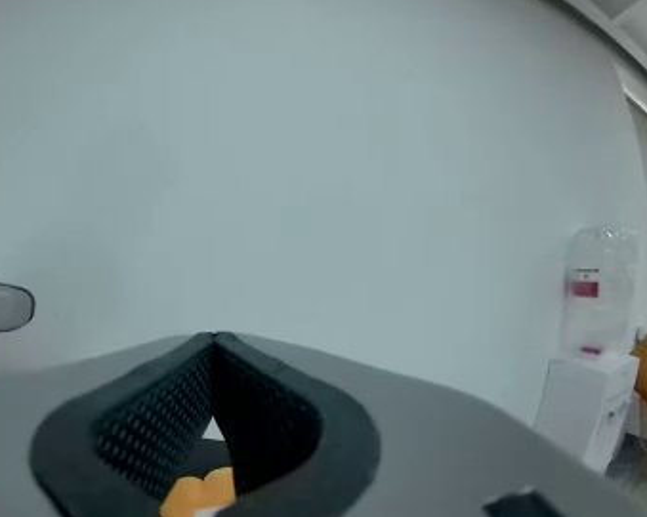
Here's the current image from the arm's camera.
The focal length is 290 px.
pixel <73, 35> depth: 41.7 centimetres
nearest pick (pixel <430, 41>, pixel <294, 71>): Pixel <294, 71>
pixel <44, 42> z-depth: 38.6 centimetres
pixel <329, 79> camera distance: 66.4 centimetres
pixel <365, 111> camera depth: 69.4 centimetres
